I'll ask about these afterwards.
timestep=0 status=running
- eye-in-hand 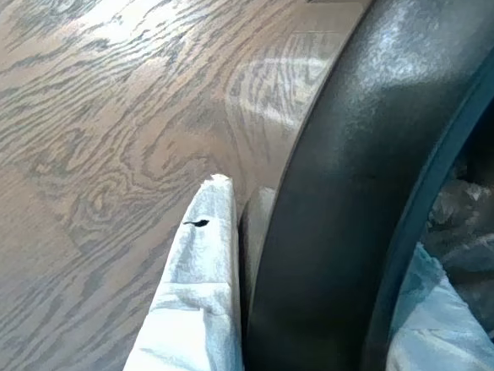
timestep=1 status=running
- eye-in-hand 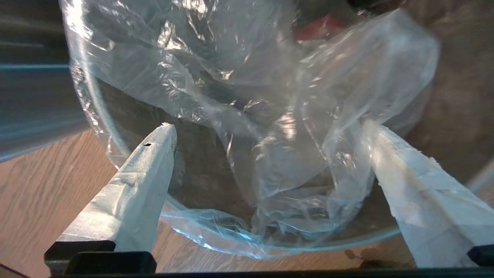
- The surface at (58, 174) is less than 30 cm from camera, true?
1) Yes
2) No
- 2
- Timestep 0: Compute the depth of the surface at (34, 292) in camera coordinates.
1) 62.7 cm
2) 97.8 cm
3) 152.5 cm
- 1
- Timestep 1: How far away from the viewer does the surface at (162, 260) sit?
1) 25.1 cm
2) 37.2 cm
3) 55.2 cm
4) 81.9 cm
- 3
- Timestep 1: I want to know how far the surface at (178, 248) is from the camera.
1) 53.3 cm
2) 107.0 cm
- 1
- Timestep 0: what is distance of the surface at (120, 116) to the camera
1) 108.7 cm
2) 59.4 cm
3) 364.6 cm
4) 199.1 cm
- 2
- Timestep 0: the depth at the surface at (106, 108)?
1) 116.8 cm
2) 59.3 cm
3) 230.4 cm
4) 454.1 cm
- 2
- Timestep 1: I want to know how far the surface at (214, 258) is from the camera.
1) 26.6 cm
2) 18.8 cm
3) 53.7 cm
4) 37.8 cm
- 3
